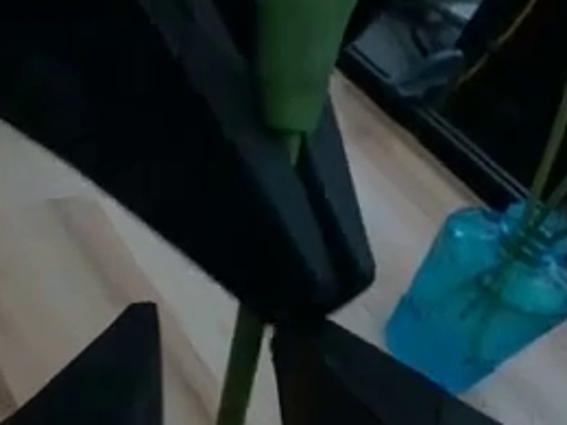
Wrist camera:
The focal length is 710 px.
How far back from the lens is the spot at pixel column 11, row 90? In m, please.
0.093m
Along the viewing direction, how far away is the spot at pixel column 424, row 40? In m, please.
2.936m
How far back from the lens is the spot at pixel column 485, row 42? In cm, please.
236.0cm
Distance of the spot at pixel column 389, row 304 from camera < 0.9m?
Yep
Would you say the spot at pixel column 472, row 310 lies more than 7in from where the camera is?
Yep
